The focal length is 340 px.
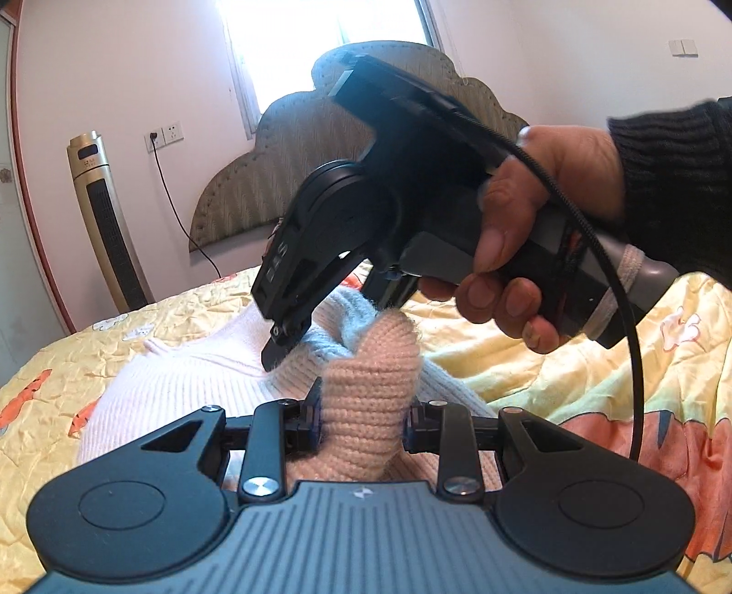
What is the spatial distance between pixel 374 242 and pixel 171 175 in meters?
1.366

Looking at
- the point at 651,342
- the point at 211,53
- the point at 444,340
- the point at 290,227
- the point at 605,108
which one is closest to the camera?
the point at 290,227

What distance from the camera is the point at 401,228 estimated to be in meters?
0.157

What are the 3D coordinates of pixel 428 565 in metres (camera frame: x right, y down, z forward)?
(0.010, 0.040, 0.040)

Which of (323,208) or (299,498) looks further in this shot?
(323,208)

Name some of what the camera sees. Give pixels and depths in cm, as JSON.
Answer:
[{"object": "gold tower fan", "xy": [108, 220], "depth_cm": 76.5}, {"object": "wall socket", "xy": [166, 135], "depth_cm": 111.4}, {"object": "padded headboard", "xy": [293, 151], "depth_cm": 130.9}, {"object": "sweater", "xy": [371, 389], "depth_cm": 11.2}]

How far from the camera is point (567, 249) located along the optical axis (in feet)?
0.394

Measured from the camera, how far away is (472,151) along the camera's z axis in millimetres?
132

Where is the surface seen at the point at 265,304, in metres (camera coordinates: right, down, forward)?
(-0.048, 0.000, 0.166)

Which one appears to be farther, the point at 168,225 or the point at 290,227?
the point at 168,225

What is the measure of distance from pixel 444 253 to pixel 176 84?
1.510 m

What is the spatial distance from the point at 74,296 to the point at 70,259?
0.170 metres

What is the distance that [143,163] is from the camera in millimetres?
1104

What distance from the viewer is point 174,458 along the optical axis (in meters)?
0.064

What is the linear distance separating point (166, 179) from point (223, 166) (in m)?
0.248

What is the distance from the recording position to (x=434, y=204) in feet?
0.490

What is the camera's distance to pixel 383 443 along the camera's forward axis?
108 millimetres

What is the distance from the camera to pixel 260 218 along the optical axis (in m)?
1.344
